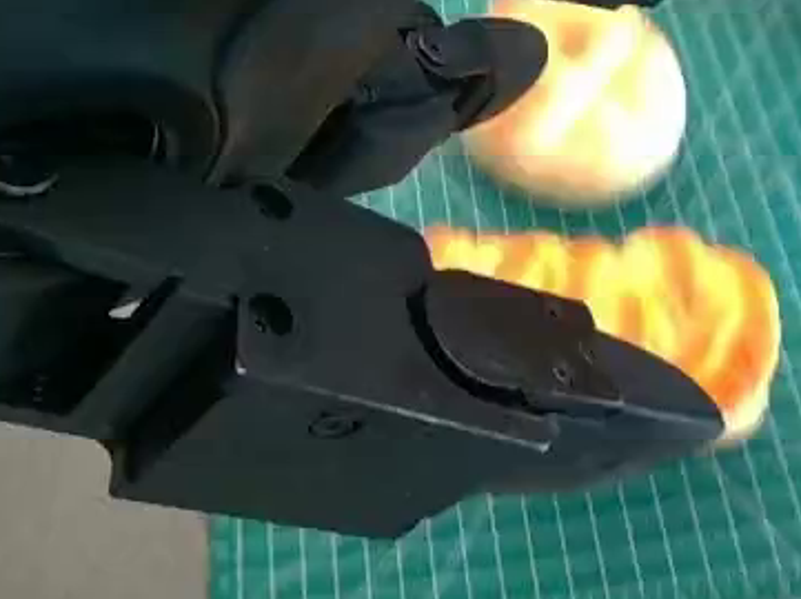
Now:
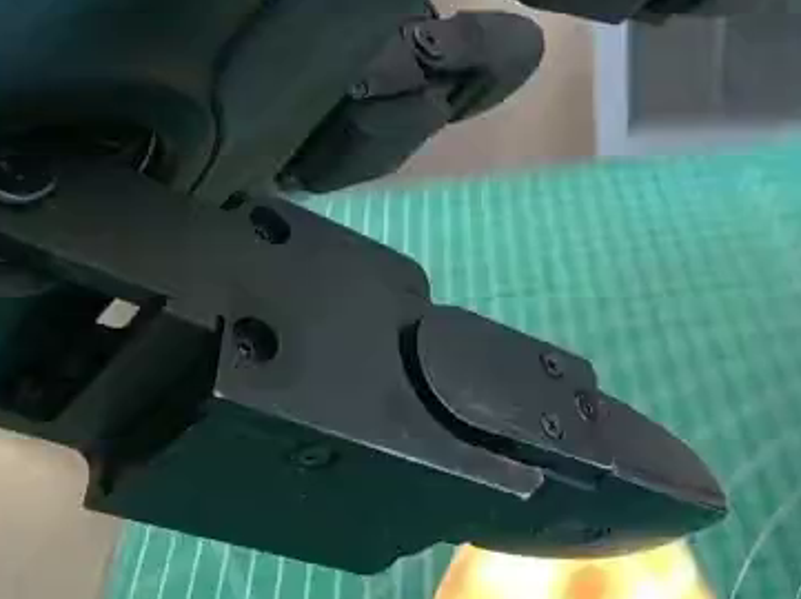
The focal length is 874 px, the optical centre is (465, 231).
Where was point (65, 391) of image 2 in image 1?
on the gripper
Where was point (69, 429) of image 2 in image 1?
on the gripper
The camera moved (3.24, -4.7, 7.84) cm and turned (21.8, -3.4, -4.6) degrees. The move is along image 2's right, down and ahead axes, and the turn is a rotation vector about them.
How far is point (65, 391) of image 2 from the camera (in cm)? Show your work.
Match in image 1: it moves with the camera, so can't triangulate
Depth ≈ 6.9 cm
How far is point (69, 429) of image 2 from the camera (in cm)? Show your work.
Match in image 1: it moves with the camera, so can't triangulate
Depth ≈ 7.0 cm
